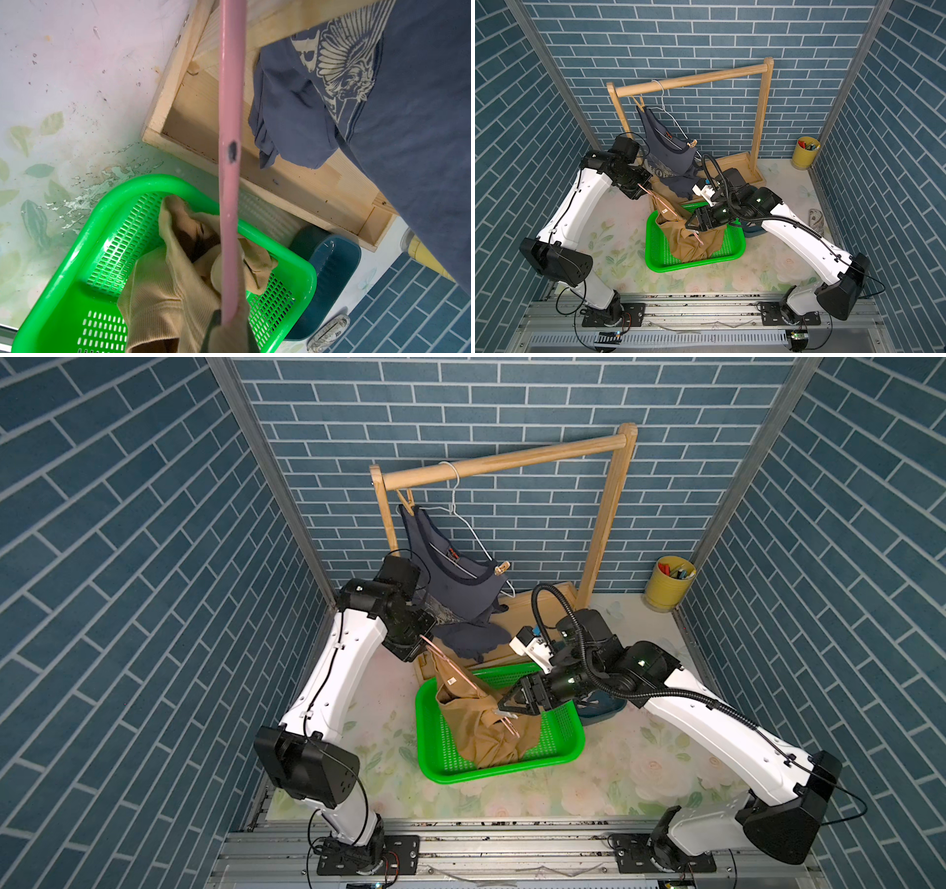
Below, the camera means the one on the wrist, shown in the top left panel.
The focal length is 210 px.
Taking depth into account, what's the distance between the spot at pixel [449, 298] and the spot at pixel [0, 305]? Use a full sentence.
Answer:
The distance separating the spot at pixel [449, 298] and the spot at pixel [0, 305] is roughly 40.5 inches.
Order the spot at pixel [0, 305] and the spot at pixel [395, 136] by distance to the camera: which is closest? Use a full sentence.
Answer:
Of the spot at pixel [0, 305] and the spot at pixel [395, 136], the shallower in depth is the spot at pixel [395, 136].
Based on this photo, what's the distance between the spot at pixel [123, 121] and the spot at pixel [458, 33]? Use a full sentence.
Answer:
The direct distance between the spot at pixel [123, 121] and the spot at pixel [458, 33] works out to 12.1 inches.
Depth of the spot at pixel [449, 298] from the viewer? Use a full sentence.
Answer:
The depth of the spot at pixel [449, 298] is 24.6 inches.
